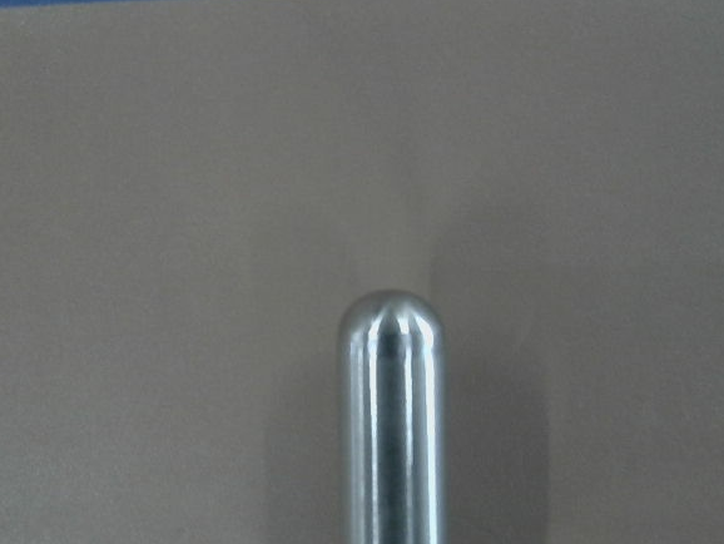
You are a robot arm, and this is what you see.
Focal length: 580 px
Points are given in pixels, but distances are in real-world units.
The estimated distance from the spot at [673, 176] to the spot at [670, 334] is 44 mm.
The spot at [670, 334] lies at roughly 164 mm from the camera.
The estimated distance from the spot at [688, 59] to the spot at [362, 408] is 127 mm.
The camera depth at the spot at [380, 484] is 130 mm.
The segment joining the spot at [380, 484] and the spot at [142, 385] has a length of 81 mm.
The depth of the spot at [631, 230] is 162 mm.
In the depth comparison of the spot at [362, 408] and the spot at [142, 385], the closer one is the spot at [362, 408].
